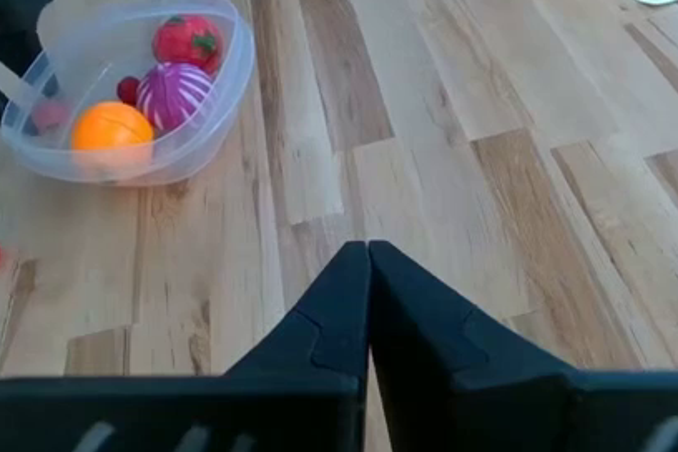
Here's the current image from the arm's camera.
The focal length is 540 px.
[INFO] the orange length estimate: 4.6cm.
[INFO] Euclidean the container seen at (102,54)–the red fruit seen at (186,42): 8.5cm.
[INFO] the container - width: 14.8cm.
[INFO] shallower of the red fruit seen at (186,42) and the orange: The orange.
